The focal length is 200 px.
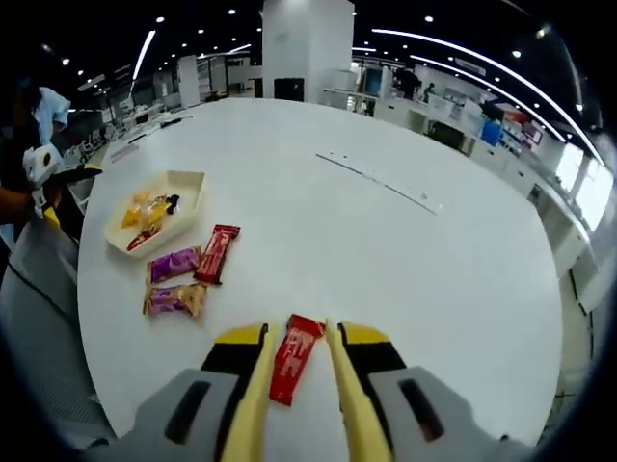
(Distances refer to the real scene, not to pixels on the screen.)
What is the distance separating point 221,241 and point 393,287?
213mm

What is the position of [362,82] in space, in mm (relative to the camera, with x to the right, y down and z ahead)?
(701, -1873, 1869)

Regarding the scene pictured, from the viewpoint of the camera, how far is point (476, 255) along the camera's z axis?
0.240 m

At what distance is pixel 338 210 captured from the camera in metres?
0.301

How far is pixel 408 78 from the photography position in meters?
2.718

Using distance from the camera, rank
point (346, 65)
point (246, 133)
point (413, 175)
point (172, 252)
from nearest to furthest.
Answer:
point (172, 252)
point (413, 175)
point (246, 133)
point (346, 65)

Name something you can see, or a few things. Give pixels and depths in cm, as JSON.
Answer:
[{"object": "tray", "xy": [191, 188], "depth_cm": 33.0}, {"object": "purple packet", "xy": [174, 263], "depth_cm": 20.3}, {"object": "red wrapped bar", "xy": [294, 353], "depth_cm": 14.9}, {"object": "orange-brown packet", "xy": [174, 299], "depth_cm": 16.4}, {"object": "thin white strip", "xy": [379, 180], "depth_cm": 37.4}]

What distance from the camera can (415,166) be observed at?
0.444 metres

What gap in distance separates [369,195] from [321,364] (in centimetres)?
27.5

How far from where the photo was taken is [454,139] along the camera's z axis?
2147 mm

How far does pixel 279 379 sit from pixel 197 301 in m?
0.109

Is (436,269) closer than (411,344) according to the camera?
No

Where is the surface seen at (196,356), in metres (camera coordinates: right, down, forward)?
(-0.103, 0.115, 0.147)

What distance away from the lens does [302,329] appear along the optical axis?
167mm

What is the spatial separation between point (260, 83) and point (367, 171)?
3.592 meters

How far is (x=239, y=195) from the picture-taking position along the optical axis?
0.324m

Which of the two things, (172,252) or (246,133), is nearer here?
(172,252)

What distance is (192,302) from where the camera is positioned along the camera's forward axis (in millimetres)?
171
